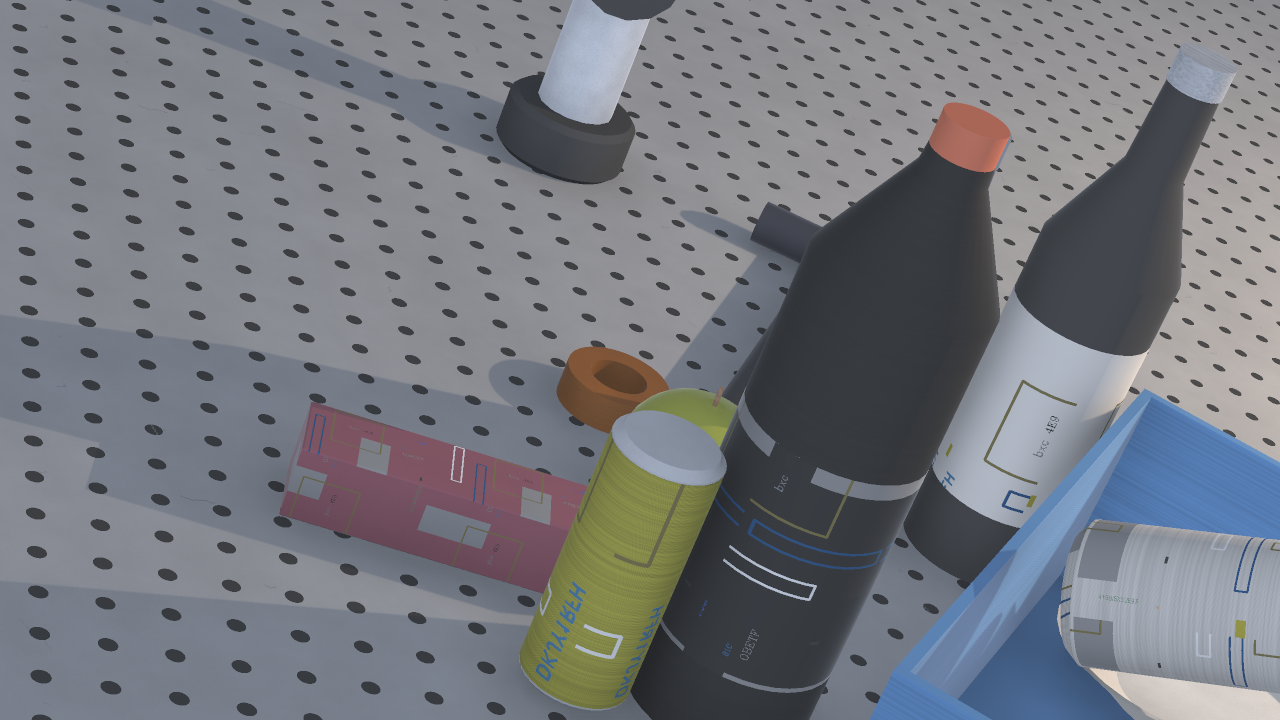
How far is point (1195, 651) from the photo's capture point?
126.5 centimetres

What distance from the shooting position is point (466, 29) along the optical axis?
191.9 cm

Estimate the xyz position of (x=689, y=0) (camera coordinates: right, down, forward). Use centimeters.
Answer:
(3.6, -26.3, 211.3)

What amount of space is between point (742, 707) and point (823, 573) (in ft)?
0.257

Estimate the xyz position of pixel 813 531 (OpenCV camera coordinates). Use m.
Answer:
(0.075, 0.074, 1.247)

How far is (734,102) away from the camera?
197.5 cm

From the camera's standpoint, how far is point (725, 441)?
4.186 feet

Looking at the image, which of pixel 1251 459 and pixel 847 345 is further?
pixel 1251 459

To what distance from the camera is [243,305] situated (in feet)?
4.923

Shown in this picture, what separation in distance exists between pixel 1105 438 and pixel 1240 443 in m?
0.094

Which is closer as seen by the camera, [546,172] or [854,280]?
[854,280]

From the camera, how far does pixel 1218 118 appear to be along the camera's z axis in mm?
2305

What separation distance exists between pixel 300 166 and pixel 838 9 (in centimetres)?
66.8

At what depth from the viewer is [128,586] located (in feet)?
4.121

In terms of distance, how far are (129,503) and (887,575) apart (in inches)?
16.05

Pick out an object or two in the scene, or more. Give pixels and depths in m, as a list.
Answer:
- can (621, 560): 1.253 m

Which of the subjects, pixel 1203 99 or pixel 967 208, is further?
pixel 1203 99

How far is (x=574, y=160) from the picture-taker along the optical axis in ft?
5.771
